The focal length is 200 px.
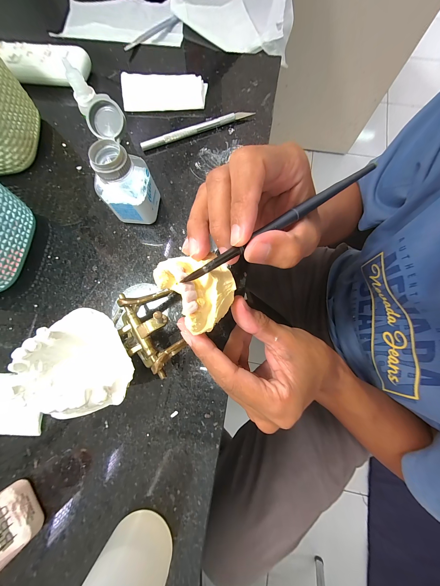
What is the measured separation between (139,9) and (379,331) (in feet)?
2.006

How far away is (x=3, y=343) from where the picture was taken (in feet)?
0.637

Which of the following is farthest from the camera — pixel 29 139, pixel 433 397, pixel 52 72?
pixel 52 72

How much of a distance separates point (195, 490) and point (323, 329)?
1.077 feet

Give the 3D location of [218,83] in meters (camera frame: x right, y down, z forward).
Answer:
(-0.002, -0.271, 0.261)

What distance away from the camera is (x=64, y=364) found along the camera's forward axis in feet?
0.460

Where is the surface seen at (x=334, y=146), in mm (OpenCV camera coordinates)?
(614, -788, 1085)

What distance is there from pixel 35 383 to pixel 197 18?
519 mm

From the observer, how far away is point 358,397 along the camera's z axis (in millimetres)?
200

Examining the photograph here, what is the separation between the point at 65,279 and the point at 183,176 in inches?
6.63

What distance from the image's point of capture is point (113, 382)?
140 mm

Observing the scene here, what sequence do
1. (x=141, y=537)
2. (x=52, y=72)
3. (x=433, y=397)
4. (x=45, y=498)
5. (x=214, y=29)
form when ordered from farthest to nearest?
1. (x=214, y=29)
2. (x=52, y=72)
3. (x=433, y=397)
4. (x=45, y=498)
5. (x=141, y=537)

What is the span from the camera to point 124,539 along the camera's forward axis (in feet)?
0.444

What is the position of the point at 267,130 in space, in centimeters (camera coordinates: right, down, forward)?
(5.7, -19.5, 24.2)

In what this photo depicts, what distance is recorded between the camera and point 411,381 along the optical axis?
22.0 cm

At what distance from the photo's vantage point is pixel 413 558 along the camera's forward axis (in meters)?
0.742

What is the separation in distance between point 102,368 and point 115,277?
0.318 feet

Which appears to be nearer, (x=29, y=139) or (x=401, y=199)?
(x=29, y=139)

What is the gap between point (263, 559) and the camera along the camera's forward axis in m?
0.240

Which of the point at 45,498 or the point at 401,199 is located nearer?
the point at 45,498

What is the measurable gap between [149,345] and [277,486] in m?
0.290

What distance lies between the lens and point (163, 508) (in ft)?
0.526

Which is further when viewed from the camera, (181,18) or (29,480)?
(181,18)
